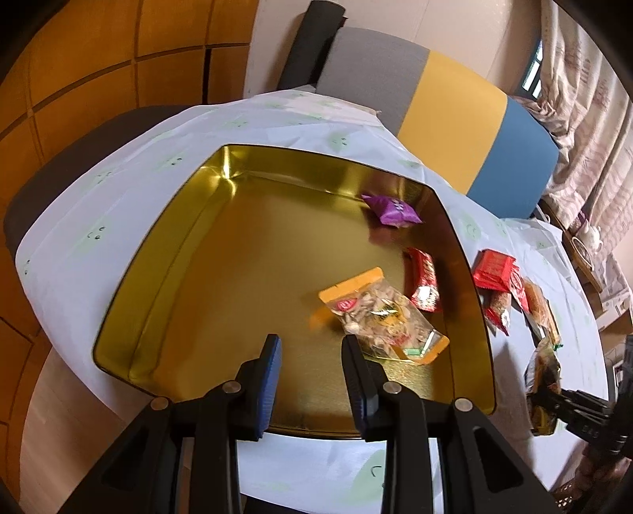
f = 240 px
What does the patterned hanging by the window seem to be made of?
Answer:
It seems to be made of fabric.
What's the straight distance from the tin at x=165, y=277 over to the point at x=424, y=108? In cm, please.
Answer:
Roughly 99.6 centimetres.
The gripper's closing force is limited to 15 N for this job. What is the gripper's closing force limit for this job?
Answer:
15 N
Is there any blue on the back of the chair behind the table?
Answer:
Yes, one of its stripes is blue.
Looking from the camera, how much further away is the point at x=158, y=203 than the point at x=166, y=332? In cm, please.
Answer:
Approximately 7.7 centimetres.
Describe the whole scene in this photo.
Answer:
A round table with a pale cloth holds a large gold tray with a few wrapped snacks in it, and more packets lie on the cloth to the right. Black gripper jaws reach in from the bottom, and another gripper is visible at the right edge. Behind the table are a chair with a striped back, a curtain and orange-brown panelling.
